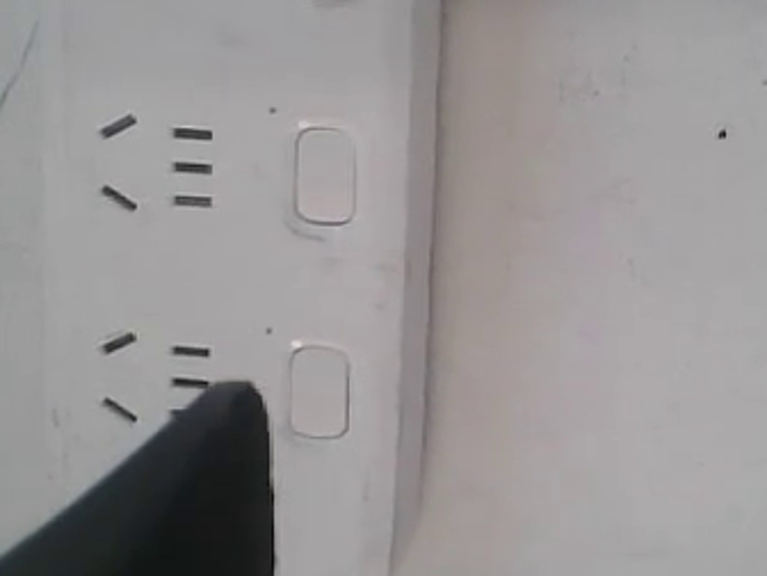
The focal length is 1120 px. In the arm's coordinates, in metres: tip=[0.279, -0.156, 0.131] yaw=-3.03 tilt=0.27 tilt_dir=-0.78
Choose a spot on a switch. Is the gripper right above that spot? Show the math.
Switch: pixel (320, 392)
Going straight down, the gripper lands at: (622, 236)
Error right in the picture ≈ -0.055 m
Error up in the picture ≈ -0.027 m
Picture right, in the arm's axes = (cos(yaw), sin(yaw)) = (cos(-3.03), sin(-3.03)) = (-0.994, -0.111)
Picture up, in the arm's axes = (-sin(yaw), cos(yaw)) = (0.111, -0.994)
Move = error right × picture right + error up × picture up = -0.055 × (-0.994, -0.111) + (-0.027) × (0.111, -0.994) = (0.052, 0.033) m
New position = tip + move = (0.279, -0.156) + (0.052, 0.033) = (0.331, -0.123) m
Distance to move = √(0.052² + 0.033²) = 0.062 m
Lined up (within 0.02 m)? 0.062 ≥ 0.02, so no
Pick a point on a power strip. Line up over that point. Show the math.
Power strip: pixel (249, 10)
Going straight down, the gripper lands at: (622, 236)
Error right in the picture ≈ -0.068 m
Error up in the picture ≈ 0.047 m
Picture right, in the arm's axes = (cos(yaw), sin(yaw)) = (cos(-3.03), sin(-3.03)) = (-0.994, -0.111)
Picture up, in the arm's axes = (-sin(yaw), cos(yaw)) = (0.111, -0.994)
Move = error right × picture right + error up × picture up = -0.068 × (-0.994, -0.111) + 0.047 × (0.111, -0.994) = (0.073, -0.039) m
New position = tip + move = (0.279, -0.156) + (0.073, -0.039) = (0.352, -0.195) m
Distance to move = √(0.073² + (-0.039)²) = 0.083 m
Already lined up (within 0.02 m)? 0.083 ≥ 0.02, so no
